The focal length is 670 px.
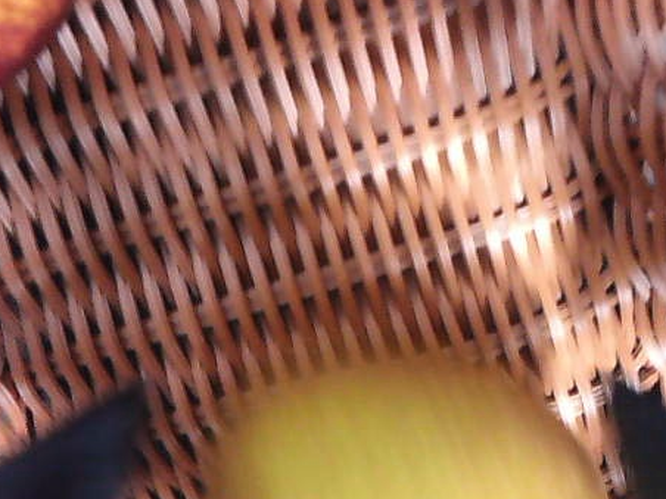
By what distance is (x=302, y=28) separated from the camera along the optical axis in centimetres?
12.9

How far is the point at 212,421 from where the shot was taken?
0.154 m

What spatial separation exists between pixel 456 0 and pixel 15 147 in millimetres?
92

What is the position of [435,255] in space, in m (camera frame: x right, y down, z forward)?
(0.022, 0.001, 0.140)

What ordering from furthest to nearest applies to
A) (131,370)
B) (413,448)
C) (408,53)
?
(131,370) > (408,53) > (413,448)

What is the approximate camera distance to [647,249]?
0.129 meters

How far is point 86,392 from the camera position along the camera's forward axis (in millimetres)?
153

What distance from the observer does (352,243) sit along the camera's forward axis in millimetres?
140

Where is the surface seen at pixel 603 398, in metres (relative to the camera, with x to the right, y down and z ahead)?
(0.046, 0.025, 0.112)

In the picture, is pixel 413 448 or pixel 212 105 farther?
pixel 212 105

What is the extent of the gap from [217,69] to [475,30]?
0.051m

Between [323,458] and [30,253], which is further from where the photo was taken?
[30,253]

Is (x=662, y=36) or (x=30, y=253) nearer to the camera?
(x=662, y=36)

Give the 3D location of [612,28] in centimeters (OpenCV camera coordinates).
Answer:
(5.0, -4.0, 11.6)

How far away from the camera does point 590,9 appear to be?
0.391 feet

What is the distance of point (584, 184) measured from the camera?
0.134 metres

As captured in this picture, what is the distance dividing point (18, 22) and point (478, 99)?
0.264 ft

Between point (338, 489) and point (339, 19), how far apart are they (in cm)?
8.5

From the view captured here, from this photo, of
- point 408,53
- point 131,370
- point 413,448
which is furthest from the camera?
point 131,370

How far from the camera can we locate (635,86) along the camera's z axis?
0.115 metres

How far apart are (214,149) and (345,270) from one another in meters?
0.037

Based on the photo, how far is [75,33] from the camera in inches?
5.16

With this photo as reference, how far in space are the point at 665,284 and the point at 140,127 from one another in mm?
108
